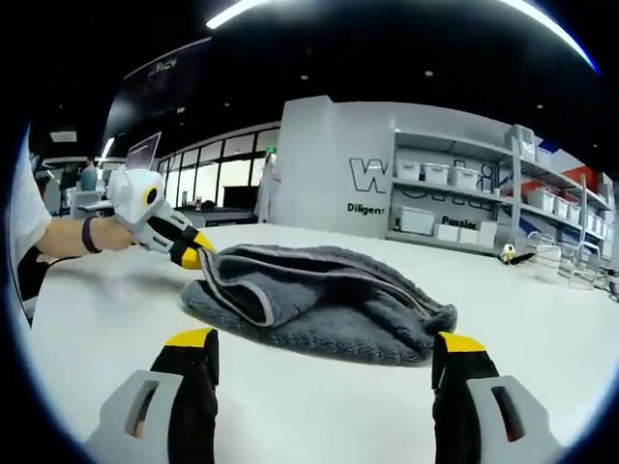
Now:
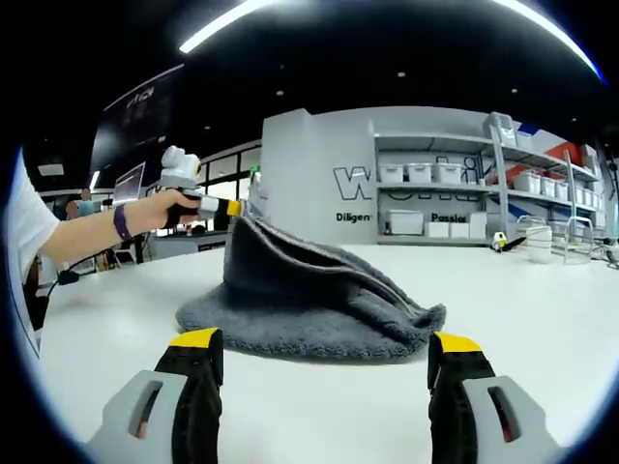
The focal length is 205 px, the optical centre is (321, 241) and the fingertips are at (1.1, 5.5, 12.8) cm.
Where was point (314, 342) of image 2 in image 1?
[325, 336]
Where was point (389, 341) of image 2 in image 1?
[401, 344]
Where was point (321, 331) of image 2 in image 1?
[333, 324]
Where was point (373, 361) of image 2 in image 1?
[384, 362]
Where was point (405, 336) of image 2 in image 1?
[416, 344]
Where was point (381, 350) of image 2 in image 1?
[393, 353]
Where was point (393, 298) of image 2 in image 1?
[406, 299]
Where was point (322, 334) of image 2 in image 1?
[334, 329]
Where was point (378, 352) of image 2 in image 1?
[390, 354]
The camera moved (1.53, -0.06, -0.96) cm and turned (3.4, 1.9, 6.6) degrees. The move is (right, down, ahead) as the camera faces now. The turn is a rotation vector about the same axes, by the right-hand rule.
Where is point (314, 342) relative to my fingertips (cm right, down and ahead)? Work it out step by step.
Same point in image 1: (325, 336)
Lens distortion: too large to triangulate
Estimated depth ≈ 18.3 cm
Right of the camera ≈ -0.7 cm
Down from the camera ≈ 9.9 cm
Offset = (right, down, depth) - fingertips = (-0.7, 9.9, 18.3) - (1.1, 5.5, 12.8) = (-1.8, 4.4, 5.5) cm
Between the fingers? no
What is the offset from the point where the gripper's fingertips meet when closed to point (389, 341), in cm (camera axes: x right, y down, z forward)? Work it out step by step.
Same point in image 1: (401, 344)
Lens distortion: too large to triangulate
Estimated depth ≈ 17.6 cm
Right of the camera ≈ 6.6 cm
Down from the camera ≈ 9.8 cm
Offset = (right, down, depth) - fingertips = (6.6, 9.8, 17.6) - (1.1, 5.5, 12.8) = (5.5, 4.3, 4.8) cm
Between the fingers? no
